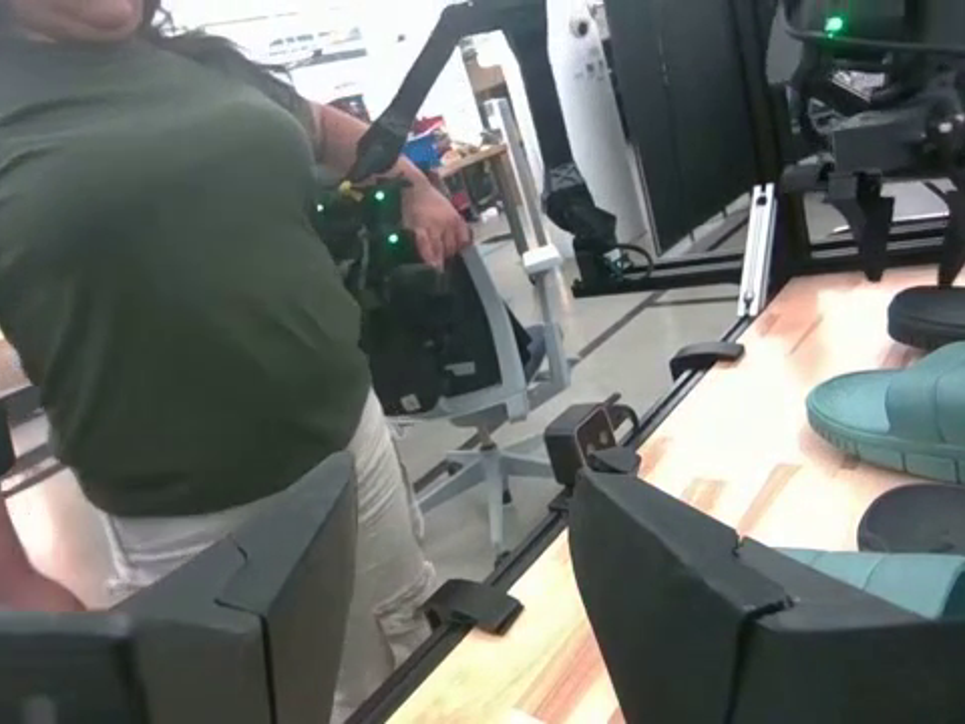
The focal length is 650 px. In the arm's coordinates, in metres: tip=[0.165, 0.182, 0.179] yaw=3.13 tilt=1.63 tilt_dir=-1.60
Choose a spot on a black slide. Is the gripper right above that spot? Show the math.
Black slide: at (927, 519)
Where the gripper would land: below the picture
Gap right in the picture ~ 0.217 m
Gap up in the picture ~ 0.198 m
Picture right, in the arm's axes = (cos(yaw), sin(yaw)) = (cos(3.13), sin(3.13)) = (-1.000, 0.012)
Picture up, in the arm's axes = (-sin(yaw), cos(yaw)) = (-0.012, -1.000)
Move = gap right * picture right + gap up * picture up = 0.217 * (-1.000, 0.012) + 0.198 * (-0.012, -1.000) = (-0.219, -0.195) m
Target = tip + move = (0.165, 0.182) + (-0.219, -0.195) = (-0.054, -0.013) m
Distance to move = sqrt((-0.219)**2 + (-0.195)**2) = 0.293 m
Lined up (within 0.02 m)? 0.293 >= 0.02, so no
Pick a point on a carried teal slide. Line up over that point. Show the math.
Carried teal slide: at (935, 419)
Where the gripper would land: below the picture
Gap right in the picture ~ 0.244 m
Gap up in the picture ~ 0.225 m
Picture right, in the arm's axes = (cos(yaw), sin(yaw)) = (cos(3.13), sin(3.13)) = (-1.000, 0.012)
Picture up, in the arm's axes = (-sin(yaw), cos(yaw)) = (-0.012, -1.000)
Move = gap right * picture right + gap up * picture up = 0.244 * (-1.000, 0.012) + 0.225 * (-0.012, -1.000) = (-0.247, -0.222) m
Target = tip + move = (0.165, 0.182) + (-0.247, -0.222) = (-0.082, -0.040) m
Distance to move = sqrt((-0.247)**2 + (-0.222)**2) = 0.332 m
Lined up already (within 0.02 m)? 0.332 >= 0.02, so no
